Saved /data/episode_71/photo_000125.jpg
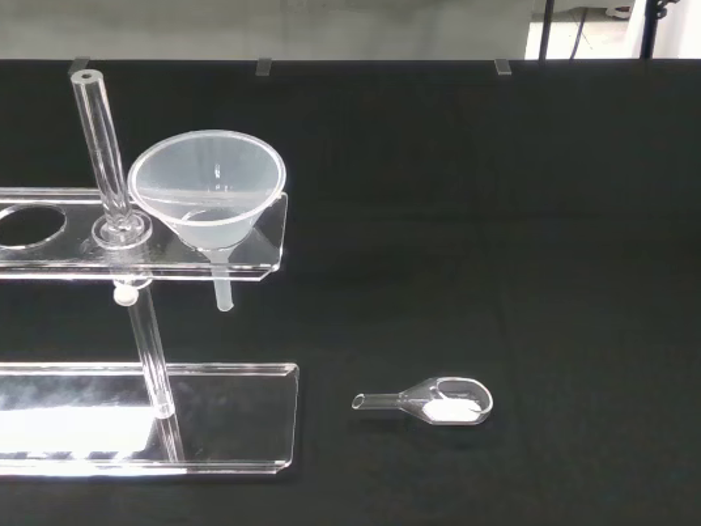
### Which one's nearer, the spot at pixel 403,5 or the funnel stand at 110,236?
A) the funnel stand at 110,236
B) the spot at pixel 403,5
A

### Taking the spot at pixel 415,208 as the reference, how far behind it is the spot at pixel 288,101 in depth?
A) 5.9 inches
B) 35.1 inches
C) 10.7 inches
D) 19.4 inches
A

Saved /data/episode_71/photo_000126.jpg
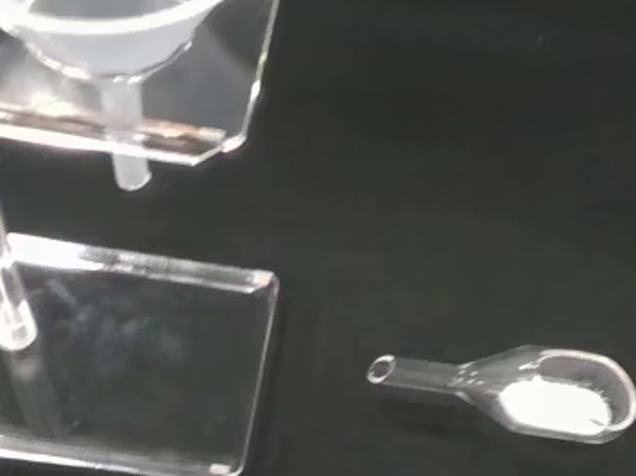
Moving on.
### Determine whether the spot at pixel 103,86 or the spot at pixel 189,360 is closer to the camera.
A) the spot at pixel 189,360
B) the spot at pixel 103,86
B

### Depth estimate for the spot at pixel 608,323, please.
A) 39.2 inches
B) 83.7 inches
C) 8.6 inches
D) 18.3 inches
D

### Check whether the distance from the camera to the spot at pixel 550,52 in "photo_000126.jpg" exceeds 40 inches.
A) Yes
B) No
B

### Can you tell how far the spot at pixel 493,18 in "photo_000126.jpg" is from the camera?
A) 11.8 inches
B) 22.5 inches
B

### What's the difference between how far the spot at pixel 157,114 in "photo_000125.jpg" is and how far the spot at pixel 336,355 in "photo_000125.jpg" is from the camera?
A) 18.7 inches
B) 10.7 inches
B

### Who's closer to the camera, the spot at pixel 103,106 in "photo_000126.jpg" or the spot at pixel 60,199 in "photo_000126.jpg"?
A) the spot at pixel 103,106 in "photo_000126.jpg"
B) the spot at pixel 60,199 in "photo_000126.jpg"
A

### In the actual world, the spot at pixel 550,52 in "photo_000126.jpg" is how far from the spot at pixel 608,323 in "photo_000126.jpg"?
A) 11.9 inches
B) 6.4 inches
B

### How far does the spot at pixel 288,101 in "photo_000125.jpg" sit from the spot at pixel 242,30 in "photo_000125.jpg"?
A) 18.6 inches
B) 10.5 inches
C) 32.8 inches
A

